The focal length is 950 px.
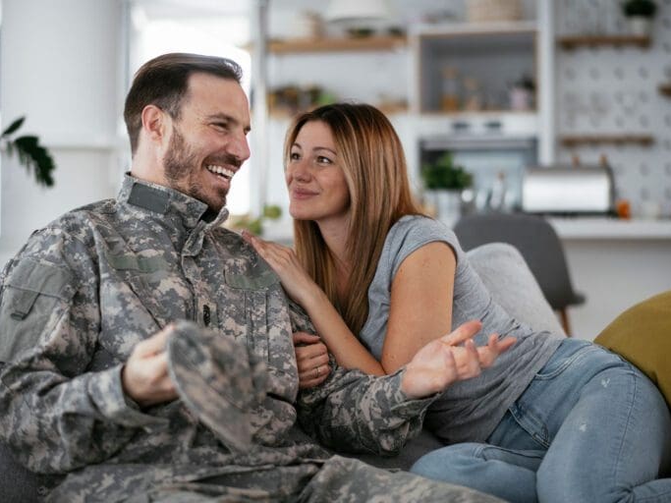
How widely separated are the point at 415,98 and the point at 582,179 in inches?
118

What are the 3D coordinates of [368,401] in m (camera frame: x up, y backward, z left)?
(-0.28, -1.74, -0.06)

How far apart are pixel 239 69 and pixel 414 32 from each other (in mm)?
6126

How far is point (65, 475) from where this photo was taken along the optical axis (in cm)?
150

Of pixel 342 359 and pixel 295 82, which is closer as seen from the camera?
pixel 342 359

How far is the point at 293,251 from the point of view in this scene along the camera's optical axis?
83.3 inches

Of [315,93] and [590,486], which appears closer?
[590,486]

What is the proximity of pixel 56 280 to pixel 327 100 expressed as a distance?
693 centimetres

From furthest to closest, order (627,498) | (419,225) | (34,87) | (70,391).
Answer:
(34,87) > (419,225) > (627,498) > (70,391)

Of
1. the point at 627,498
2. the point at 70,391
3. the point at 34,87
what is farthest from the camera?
the point at 34,87

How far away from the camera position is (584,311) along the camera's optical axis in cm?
514

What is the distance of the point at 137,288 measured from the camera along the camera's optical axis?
5.33 feet

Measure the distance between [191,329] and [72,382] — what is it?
0.93 feet

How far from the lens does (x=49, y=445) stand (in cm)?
146

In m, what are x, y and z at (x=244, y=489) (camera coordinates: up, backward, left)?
(-0.37, -1.46, 0.14)

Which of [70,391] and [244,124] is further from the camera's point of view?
[244,124]

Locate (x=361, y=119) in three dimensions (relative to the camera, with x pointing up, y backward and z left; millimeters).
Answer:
(302, -2163, -58)

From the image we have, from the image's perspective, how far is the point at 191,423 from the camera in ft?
4.99

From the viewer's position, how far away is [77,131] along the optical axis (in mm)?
4409

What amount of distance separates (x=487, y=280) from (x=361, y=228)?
0.50 meters

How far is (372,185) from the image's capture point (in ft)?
6.97

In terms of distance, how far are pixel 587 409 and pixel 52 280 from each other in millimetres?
998

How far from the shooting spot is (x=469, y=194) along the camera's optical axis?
5017mm
